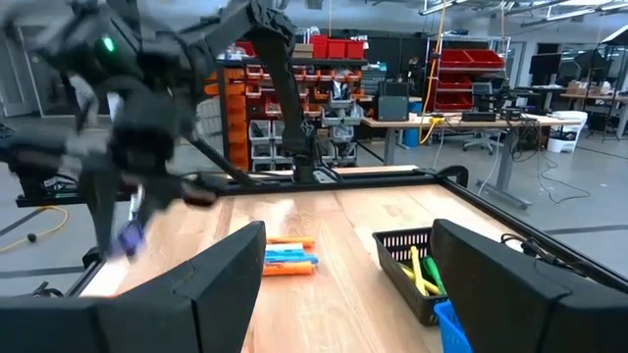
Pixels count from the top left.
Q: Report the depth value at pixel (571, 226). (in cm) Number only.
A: 243.6
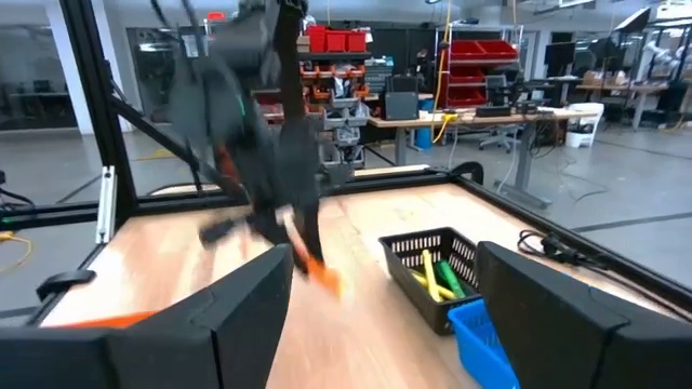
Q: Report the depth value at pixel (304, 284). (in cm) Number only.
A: 46.6
